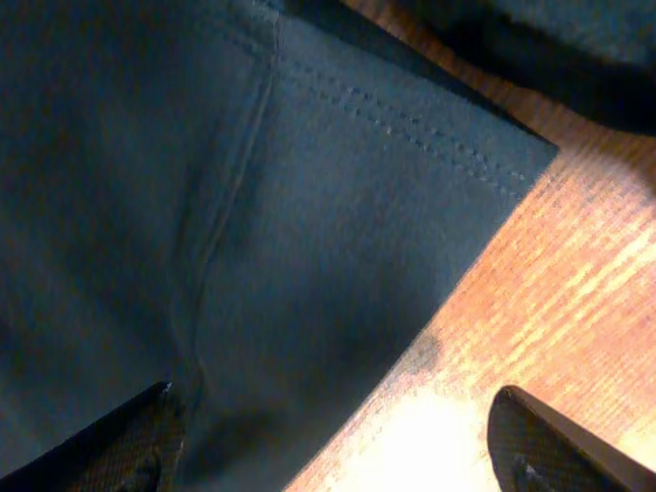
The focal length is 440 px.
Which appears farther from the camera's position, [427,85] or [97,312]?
[97,312]

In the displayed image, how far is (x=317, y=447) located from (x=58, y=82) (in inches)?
4.72

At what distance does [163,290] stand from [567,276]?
10.1 centimetres

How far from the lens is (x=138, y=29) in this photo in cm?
9.2

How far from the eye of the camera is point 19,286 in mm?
129

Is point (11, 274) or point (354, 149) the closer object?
point (354, 149)

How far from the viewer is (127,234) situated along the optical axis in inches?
4.51

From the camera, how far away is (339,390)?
0.12 m

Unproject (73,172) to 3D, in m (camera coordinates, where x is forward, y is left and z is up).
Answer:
(0.109, 0.063, 0.018)

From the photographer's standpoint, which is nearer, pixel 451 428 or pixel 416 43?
pixel 416 43

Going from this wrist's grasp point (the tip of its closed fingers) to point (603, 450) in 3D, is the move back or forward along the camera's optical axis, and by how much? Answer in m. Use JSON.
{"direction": "back", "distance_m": 0.031}

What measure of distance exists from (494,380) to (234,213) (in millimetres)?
79

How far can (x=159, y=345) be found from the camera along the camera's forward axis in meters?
0.13

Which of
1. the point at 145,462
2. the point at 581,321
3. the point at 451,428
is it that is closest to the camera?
the point at 145,462

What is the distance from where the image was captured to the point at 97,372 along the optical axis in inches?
5.50

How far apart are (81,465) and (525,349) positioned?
0.318ft

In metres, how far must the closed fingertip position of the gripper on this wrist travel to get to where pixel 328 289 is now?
0.03

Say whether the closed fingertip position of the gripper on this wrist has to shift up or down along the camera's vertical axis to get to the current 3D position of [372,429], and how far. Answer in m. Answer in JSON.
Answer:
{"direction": "down", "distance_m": 0.020}

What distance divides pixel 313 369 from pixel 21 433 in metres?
0.12

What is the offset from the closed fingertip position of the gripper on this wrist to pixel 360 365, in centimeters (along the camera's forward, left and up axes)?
(2.0, -0.7, 0.3)

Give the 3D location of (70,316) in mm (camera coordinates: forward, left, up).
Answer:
(131, 76, -21)

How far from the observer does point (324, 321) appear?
0.11 m

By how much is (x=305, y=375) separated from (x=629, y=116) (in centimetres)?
9.2

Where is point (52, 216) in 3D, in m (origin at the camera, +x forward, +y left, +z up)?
(0.116, 0.072, 0.008)

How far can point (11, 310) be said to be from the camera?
0.439ft

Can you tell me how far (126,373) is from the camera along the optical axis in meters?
0.14

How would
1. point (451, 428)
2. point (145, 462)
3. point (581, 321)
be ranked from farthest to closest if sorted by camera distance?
1. point (451, 428)
2. point (581, 321)
3. point (145, 462)
